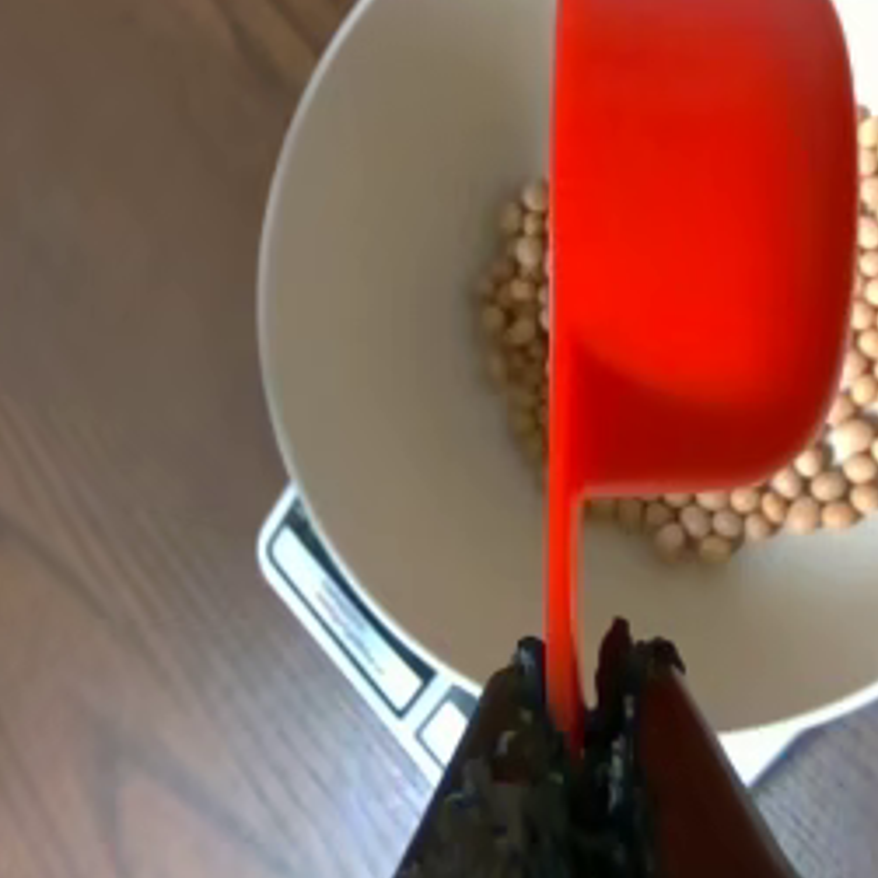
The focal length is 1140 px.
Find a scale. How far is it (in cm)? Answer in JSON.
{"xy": [334, 620], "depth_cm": 33.3}
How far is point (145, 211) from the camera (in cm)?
39.3
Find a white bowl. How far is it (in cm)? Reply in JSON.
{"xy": [830, 613], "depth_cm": 21.7}
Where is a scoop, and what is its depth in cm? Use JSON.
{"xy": [697, 141], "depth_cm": 9.0}
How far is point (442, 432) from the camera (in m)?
0.263
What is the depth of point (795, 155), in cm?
9.2
